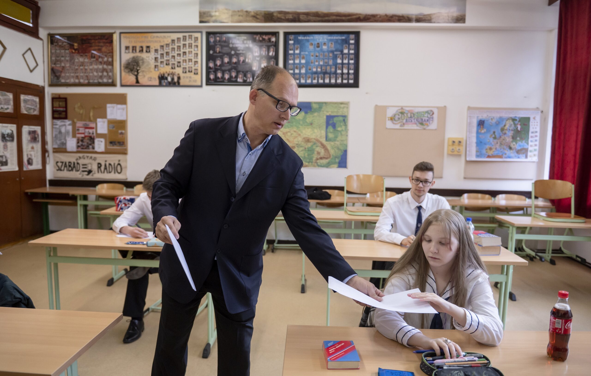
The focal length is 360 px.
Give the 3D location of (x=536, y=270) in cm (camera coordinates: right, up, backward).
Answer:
(291, -100, -436)

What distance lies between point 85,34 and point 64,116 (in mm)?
1276

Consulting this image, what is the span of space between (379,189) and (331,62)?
6.76 ft

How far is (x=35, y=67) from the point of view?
17.3 ft

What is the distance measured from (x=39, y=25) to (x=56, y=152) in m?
1.87

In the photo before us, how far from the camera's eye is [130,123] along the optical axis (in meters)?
5.47

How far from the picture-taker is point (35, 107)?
528 centimetres

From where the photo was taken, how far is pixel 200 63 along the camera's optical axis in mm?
5297

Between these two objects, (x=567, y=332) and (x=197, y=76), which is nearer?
(x=567, y=332)

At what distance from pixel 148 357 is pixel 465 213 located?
14.4 feet

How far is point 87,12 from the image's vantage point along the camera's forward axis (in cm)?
524

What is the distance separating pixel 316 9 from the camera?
198 inches

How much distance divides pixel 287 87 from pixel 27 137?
5.44 metres

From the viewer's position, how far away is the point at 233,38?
5230 millimetres

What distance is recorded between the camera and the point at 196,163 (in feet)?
4.58

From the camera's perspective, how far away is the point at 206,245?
1.37 meters

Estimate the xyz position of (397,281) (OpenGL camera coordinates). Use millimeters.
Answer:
(423, -387, -1500)

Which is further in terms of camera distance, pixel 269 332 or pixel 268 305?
pixel 268 305

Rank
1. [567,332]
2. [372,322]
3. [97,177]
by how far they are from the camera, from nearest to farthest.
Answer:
1. [567,332]
2. [372,322]
3. [97,177]

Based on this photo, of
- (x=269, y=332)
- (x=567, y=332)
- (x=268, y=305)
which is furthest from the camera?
(x=268, y=305)

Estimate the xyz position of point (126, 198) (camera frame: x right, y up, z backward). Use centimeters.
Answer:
(-148, -9, -317)

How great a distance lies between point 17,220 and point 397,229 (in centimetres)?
514

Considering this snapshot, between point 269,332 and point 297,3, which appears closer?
point 269,332
